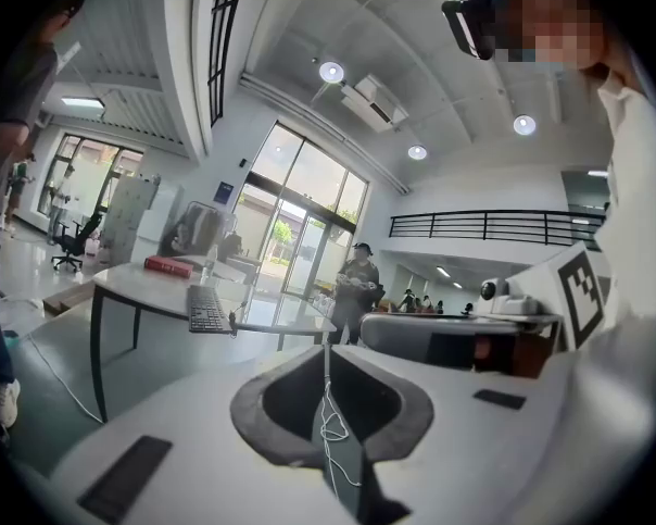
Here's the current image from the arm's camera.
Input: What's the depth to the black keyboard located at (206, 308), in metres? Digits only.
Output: 0.53
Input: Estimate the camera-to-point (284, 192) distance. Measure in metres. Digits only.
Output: 4.05
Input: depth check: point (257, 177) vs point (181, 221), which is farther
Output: point (257, 177)
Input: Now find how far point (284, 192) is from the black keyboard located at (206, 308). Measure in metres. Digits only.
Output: 4.11
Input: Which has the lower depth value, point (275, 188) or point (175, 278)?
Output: point (175, 278)
